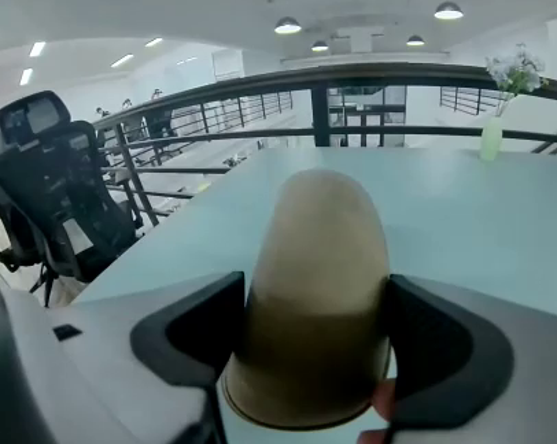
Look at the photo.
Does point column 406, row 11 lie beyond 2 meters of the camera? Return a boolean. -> true
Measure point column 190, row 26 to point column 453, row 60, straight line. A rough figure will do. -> around 7.0 meters
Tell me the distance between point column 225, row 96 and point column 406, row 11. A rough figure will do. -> around 5.7 meters
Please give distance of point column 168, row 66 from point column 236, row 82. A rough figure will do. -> around 6.9 meters
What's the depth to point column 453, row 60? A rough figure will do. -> around 3.5 meters
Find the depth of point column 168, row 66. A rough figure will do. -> around 5.1 meters
